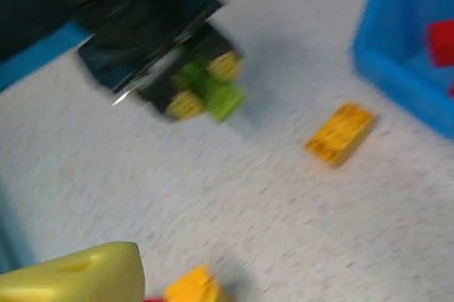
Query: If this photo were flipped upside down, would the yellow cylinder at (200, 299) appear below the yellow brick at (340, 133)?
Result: no
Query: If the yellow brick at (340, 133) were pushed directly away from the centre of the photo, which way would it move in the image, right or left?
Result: right
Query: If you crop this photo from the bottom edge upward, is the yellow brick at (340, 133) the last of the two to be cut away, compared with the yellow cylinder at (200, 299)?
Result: yes
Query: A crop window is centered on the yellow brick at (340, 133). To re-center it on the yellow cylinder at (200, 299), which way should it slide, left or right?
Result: left
